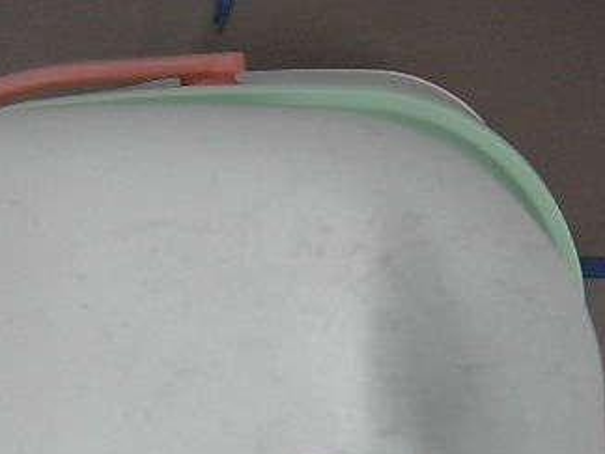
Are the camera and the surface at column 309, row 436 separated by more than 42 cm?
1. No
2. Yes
1.

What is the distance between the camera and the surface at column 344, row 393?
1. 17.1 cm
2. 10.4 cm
1.

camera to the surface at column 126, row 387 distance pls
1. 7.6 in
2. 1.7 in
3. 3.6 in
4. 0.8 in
1.

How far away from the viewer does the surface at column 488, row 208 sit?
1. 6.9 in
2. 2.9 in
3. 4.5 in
1.

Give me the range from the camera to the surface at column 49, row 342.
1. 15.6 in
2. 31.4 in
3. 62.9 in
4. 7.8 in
4.

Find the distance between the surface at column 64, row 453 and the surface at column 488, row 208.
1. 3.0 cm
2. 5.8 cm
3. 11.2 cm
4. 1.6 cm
3.

